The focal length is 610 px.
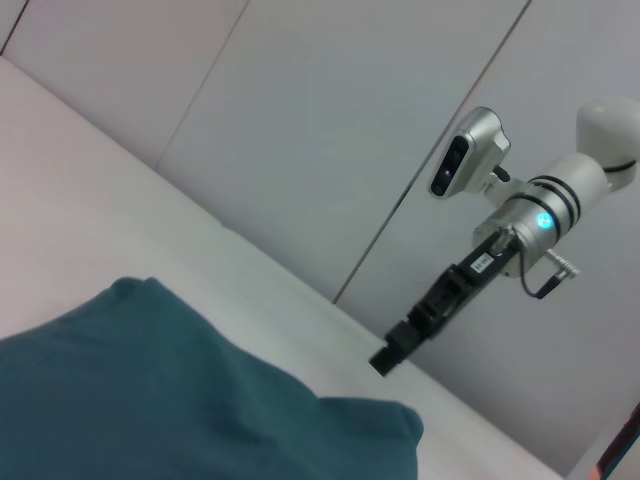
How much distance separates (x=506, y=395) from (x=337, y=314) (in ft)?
0.816

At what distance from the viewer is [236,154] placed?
96.2 cm

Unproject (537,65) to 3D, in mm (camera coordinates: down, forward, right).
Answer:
(-236, 812, 296)

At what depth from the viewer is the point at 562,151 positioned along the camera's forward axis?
79.6 centimetres

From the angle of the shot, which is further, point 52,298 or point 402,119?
point 402,119

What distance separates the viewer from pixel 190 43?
990 mm

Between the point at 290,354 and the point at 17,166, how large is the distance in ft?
1.079

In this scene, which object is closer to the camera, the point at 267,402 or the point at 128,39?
the point at 267,402

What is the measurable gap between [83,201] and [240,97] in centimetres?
40.0

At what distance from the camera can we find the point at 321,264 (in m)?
0.911

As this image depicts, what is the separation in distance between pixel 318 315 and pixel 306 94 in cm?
35.6

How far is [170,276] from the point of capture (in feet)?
1.891

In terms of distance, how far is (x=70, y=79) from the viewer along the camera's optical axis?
41.93 inches

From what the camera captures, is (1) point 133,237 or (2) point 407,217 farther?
(2) point 407,217

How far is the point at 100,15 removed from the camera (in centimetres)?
104.4

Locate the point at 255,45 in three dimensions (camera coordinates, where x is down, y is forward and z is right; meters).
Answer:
(-0.310, 0.952, -0.090)

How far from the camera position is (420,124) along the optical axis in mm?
865

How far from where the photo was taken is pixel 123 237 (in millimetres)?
598

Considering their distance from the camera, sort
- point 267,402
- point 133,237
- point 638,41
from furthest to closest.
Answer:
point 638,41, point 133,237, point 267,402

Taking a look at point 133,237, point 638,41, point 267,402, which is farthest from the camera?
point 638,41

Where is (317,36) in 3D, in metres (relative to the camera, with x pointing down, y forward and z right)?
(-0.312, 0.919, 0.006)

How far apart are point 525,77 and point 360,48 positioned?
0.236m

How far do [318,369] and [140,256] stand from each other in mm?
200
